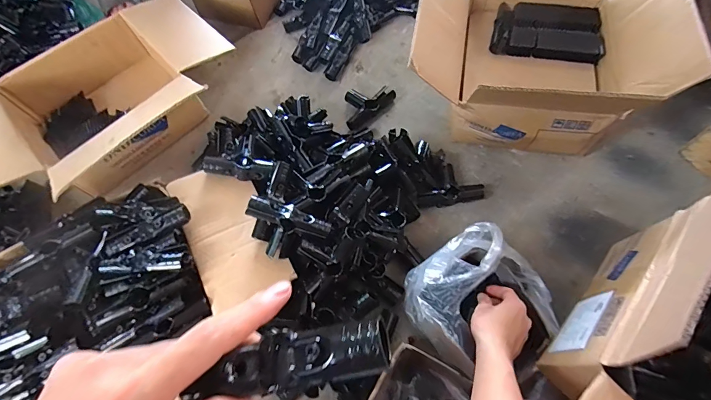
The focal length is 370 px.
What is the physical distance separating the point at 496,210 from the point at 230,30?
0.79 meters

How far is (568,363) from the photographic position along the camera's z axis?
485 millimetres

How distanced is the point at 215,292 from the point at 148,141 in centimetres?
41.3

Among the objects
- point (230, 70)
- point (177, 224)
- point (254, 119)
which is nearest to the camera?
point (177, 224)

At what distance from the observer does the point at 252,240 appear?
0.61 m

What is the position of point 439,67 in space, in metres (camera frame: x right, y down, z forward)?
(0.157, -0.248, 0.696)

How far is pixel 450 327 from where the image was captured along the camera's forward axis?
0.56 m

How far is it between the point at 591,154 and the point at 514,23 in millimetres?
335

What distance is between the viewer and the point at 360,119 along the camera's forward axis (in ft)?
2.77

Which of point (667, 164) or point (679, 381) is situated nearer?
point (679, 381)

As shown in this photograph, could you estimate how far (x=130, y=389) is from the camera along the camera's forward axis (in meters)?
0.16

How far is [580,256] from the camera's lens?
28.29 inches

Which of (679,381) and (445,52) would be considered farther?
(445,52)

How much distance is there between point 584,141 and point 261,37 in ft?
2.66

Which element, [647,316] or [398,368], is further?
[398,368]

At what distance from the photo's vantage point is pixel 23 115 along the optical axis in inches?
31.91

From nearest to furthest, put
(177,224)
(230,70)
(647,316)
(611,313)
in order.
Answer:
(647,316), (611,313), (177,224), (230,70)

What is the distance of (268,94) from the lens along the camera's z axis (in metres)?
0.92

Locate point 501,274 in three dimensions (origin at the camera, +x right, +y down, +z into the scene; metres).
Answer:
(0.262, 0.133, 0.669)

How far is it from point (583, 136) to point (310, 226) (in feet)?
1.86

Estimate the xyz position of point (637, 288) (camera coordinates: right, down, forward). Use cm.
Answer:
(36.5, 11.4, 48.2)

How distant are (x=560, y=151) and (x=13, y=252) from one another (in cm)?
102.6

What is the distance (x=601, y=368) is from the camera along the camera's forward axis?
431 millimetres
